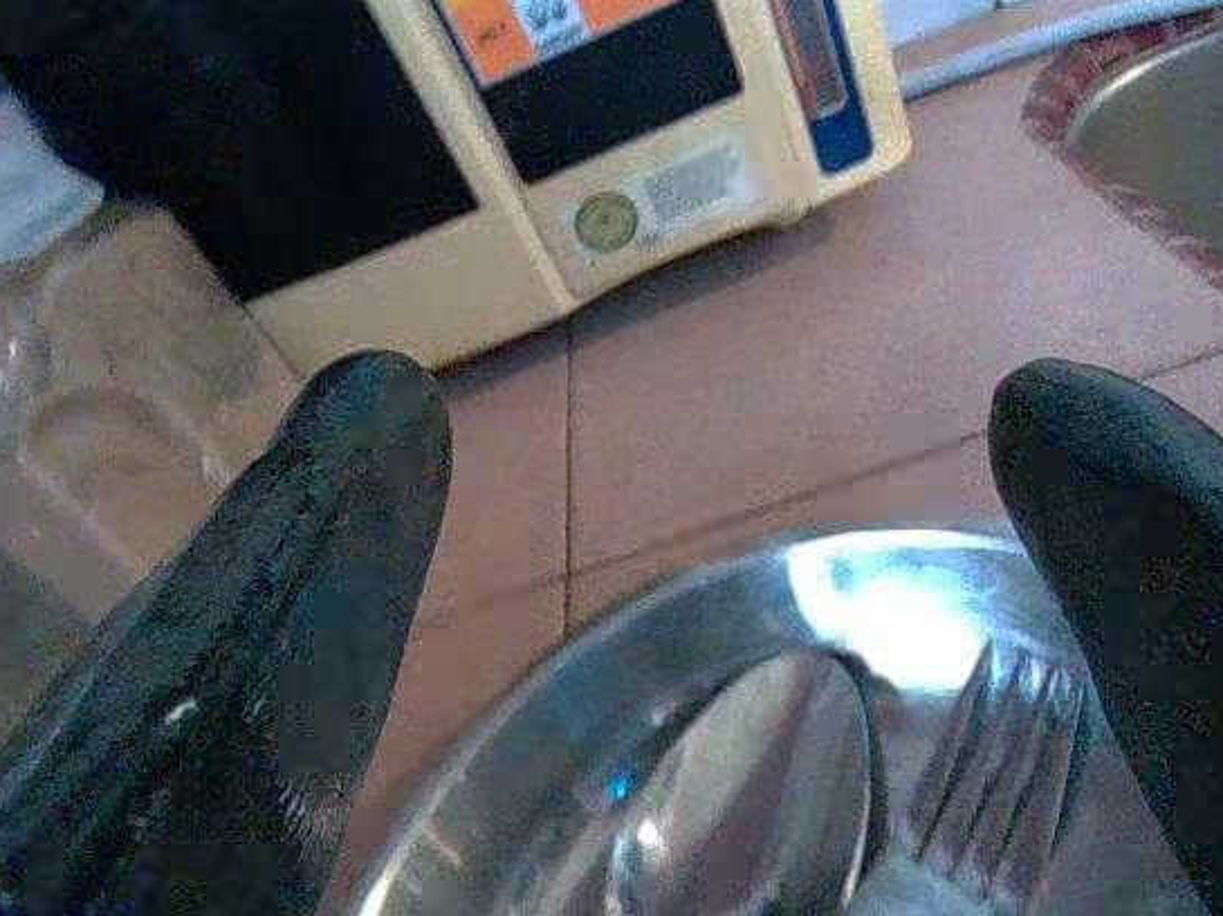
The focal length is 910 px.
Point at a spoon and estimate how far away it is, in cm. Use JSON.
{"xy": [750, 816], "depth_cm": 15.7}
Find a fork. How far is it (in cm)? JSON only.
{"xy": [970, 849], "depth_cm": 14.5}
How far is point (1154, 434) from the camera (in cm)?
8.2
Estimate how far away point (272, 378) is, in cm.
26.0
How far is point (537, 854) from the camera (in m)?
0.163
